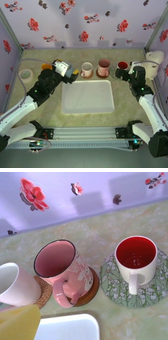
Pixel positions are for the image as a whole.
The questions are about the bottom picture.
Prompt: From the wrist camera, does the pink cup at (60, 264) show up left or right of the gripper?
[a] right [b] left
Response: b

Prompt: From the wrist camera, does the wooden coaster at (89, 292) show up left or right of the gripper?
[a] left [b] right
Response: a

Prompt: From the wrist camera, does the floral coaster at (156, 285) show up left or right of the gripper?
[a] left [b] right
Response: b

Prompt: The wooden coaster at (89, 292): how far in front of the fingers, along the direction the hand points?
[a] 0.28 m [b] 0.42 m [c] 0.19 m [d] 0.63 m
Response: c

Prompt: Would the gripper still be short of the floral coaster at (156, 285) after advancing 0.1 m in the direction it points?
[a] Yes [b] No
Response: a

Prompt: Along the tool's pointing axis, how far past the tip is the pink cup at (60, 264)?
[a] 0.12 m [b] 0.20 m [c] 0.33 m
Response: b

